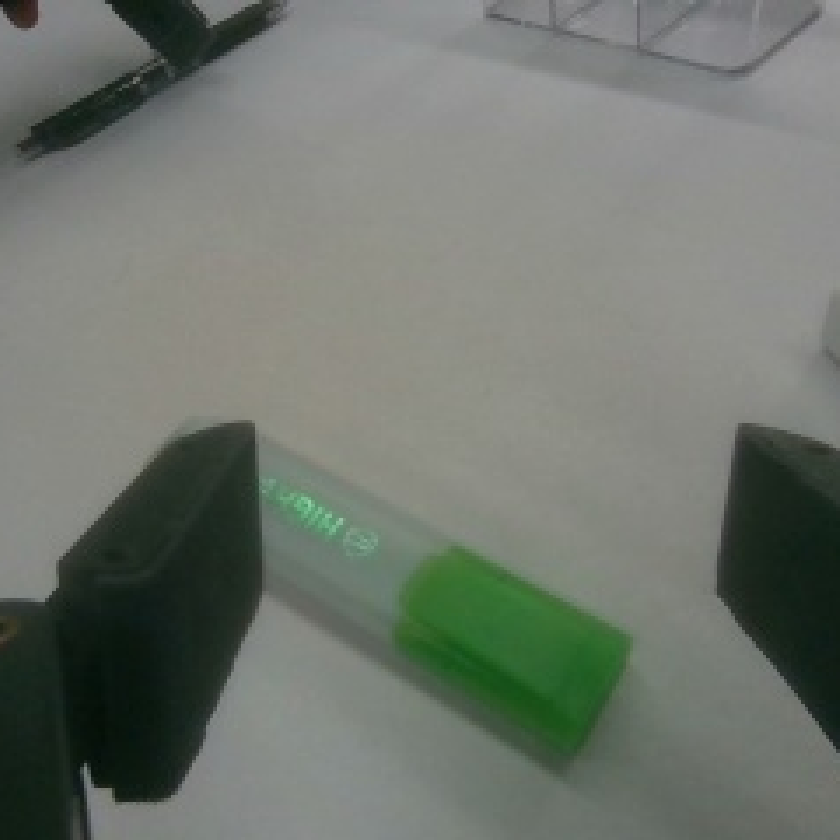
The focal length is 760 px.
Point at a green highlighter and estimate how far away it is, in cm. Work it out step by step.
Pixel: (512, 645)
Opposite edges: (393, 645), (449, 540)
Apparent span = √((449 - 393)² + (645 - 540)²) = 119 px
Real span ≈ 2.3 cm
Distance = focal length · real span / apparent span = 760 · 2.3 / 119 = 14.7 cm
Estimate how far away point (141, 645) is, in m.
0.066
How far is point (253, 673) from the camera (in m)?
0.161
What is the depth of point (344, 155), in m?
0.284
